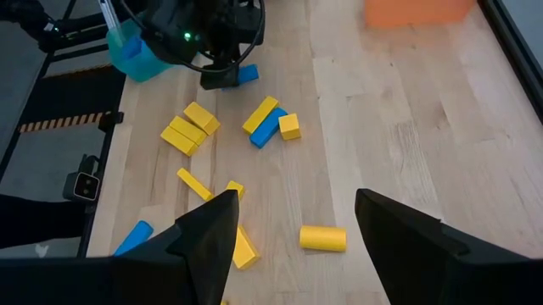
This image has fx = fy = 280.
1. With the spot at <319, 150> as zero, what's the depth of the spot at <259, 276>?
around -5.8 cm
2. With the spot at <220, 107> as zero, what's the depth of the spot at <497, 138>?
around -13.6 cm
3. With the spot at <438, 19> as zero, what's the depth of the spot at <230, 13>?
around -6.9 cm
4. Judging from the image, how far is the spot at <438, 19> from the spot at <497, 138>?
around 23.8 cm
